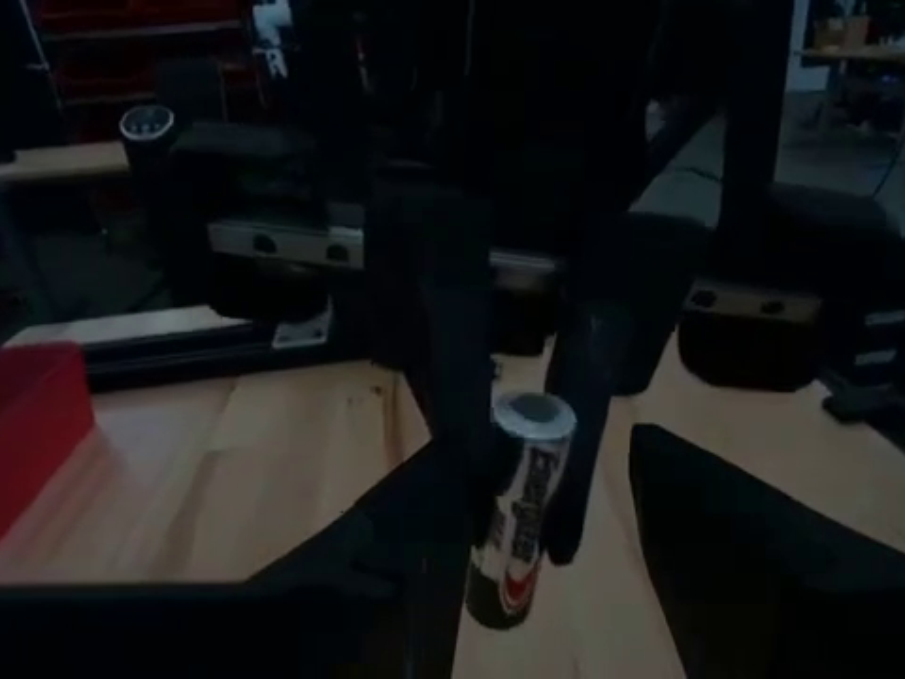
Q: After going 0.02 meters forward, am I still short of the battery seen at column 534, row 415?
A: nope
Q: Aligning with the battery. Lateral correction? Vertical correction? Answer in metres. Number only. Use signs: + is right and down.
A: -0.003, -0.004
